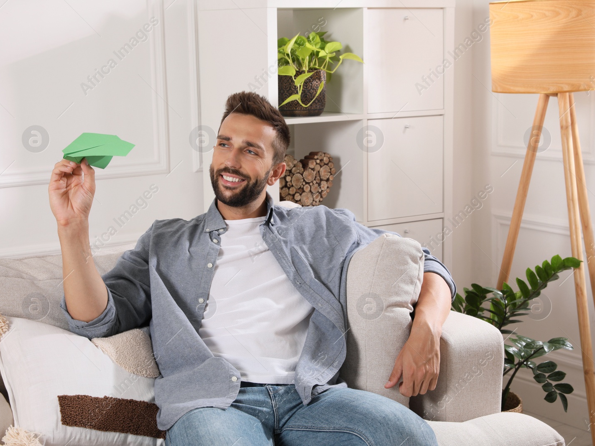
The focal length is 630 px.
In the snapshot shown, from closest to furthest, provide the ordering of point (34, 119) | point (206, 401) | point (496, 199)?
point (206, 401) → point (34, 119) → point (496, 199)

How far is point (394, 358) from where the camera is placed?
1640 mm

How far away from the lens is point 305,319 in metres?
1.74

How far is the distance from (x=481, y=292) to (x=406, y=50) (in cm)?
104

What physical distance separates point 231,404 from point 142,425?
0.71 ft

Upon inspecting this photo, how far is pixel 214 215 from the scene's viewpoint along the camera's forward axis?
1791 millimetres

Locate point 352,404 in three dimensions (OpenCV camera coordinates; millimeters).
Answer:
(130, 428, 1479)

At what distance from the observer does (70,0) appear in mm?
2281

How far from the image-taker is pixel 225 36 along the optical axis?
7.84 feet

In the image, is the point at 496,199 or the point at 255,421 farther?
the point at 496,199

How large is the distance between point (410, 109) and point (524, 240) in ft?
2.72

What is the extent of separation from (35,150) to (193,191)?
64cm

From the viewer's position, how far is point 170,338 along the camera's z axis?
1564 mm

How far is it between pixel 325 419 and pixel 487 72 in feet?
6.81

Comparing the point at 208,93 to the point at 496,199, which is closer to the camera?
the point at 208,93

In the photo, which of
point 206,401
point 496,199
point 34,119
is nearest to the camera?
point 206,401

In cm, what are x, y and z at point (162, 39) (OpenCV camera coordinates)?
(-53, -72, 245)

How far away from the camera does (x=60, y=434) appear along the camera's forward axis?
1347 millimetres

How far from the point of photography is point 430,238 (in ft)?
9.24

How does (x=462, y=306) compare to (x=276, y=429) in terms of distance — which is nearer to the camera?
(x=276, y=429)

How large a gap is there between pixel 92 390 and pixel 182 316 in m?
0.28

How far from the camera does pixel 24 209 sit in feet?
7.52

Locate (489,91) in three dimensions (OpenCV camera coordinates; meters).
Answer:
(0.91, -0.62, 2.98)
